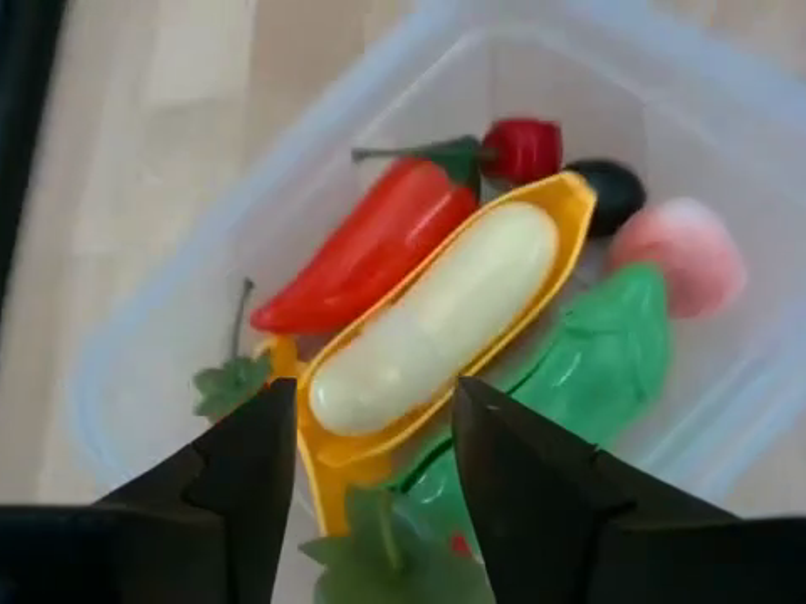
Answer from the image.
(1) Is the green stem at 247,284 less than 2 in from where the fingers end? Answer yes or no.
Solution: No
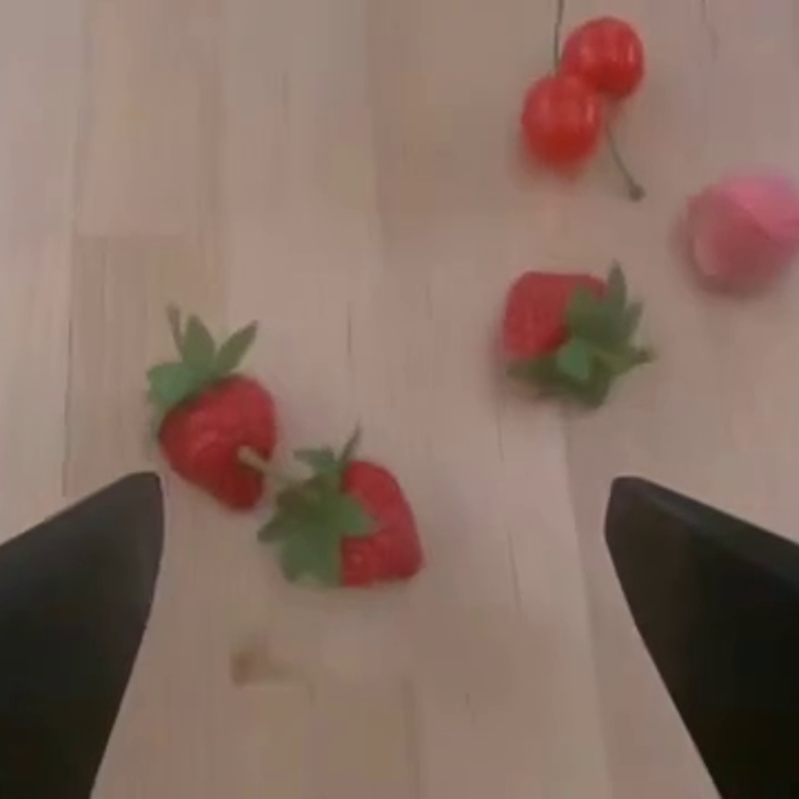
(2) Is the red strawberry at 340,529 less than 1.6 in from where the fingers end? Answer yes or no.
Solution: No
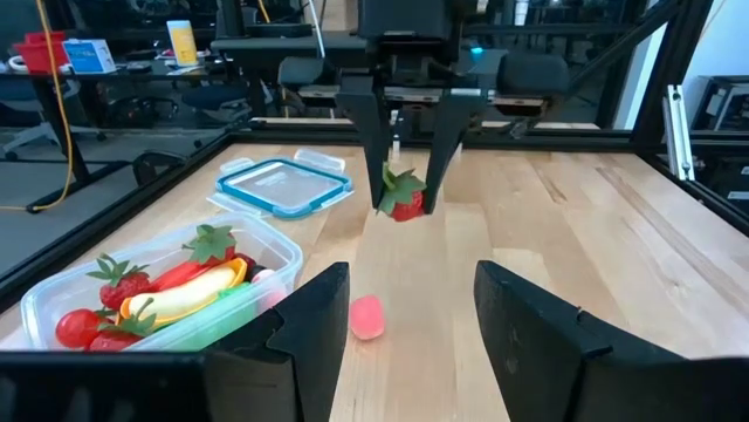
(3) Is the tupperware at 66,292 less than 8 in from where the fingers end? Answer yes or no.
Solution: No
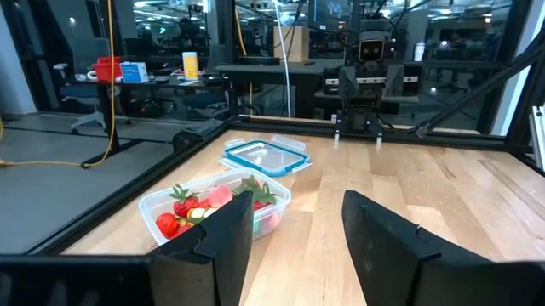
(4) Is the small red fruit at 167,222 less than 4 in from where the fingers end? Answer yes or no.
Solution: No
